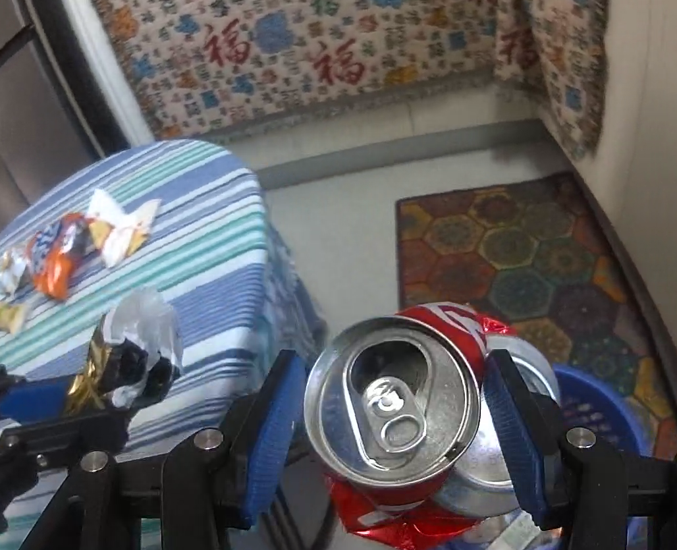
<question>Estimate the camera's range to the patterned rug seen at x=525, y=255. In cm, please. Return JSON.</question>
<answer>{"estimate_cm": 78.4}</answer>
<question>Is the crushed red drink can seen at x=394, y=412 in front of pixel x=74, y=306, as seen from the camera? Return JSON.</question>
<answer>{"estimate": true}</answer>
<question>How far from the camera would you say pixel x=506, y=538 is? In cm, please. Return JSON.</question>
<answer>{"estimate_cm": 40.7}</answer>
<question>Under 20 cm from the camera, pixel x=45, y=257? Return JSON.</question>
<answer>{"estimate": false}</answer>
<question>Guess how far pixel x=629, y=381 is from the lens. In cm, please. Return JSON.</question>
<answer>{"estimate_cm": 54.2}</answer>
